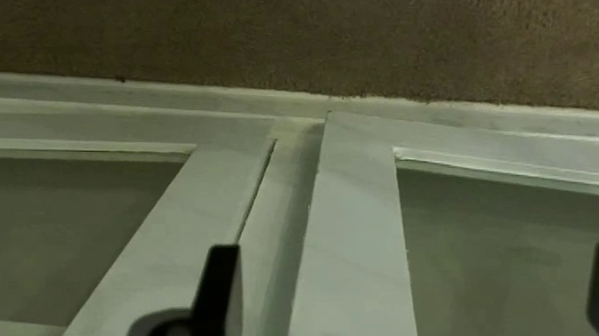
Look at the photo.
The z-distance from the camera to point (x=273, y=248) is 16.2 inches.
The distance separating point (x=23, y=171) and point (x=36, y=119) is roughly 2.0 inches.
In this image, the depth of point (x=322, y=35) is roughly 26.7 inches.
